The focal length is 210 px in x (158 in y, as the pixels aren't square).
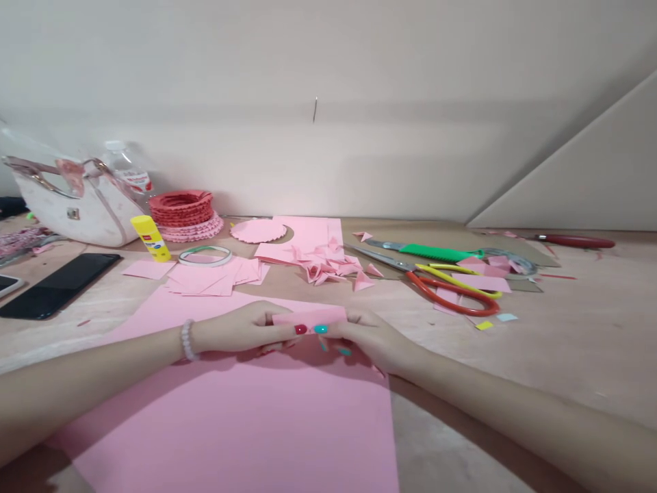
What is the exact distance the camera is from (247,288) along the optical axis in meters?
0.314

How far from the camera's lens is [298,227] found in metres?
0.490

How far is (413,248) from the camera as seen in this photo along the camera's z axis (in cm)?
45.3

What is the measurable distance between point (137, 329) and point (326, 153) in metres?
0.513

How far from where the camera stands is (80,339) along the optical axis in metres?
0.189

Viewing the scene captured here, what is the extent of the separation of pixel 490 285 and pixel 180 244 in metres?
0.538

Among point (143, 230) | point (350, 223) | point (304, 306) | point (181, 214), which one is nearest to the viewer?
point (304, 306)

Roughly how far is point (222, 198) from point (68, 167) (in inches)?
11.41

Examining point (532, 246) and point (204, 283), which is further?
point (532, 246)

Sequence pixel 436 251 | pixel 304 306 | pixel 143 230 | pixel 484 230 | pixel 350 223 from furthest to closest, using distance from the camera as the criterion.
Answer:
pixel 484 230
pixel 350 223
pixel 436 251
pixel 143 230
pixel 304 306

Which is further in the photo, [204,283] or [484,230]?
[484,230]

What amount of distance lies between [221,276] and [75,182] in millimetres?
363

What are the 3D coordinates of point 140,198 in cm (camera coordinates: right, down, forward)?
(-38.4, -13.3, 35.7)

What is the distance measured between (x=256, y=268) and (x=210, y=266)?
0.267 ft

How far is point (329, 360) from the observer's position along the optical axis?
24.6 cm

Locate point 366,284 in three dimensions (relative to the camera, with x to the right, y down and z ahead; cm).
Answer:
(5.4, 8.0, 36.7)

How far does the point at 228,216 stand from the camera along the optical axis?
505 millimetres

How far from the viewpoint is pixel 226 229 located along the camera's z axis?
44.9cm

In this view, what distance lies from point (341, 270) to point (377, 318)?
0.488ft

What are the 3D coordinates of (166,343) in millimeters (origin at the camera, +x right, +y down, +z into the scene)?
(-150, 123, 171)

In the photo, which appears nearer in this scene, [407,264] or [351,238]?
[407,264]

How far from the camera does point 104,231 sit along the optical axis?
301 millimetres

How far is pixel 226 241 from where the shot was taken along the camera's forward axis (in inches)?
16.07
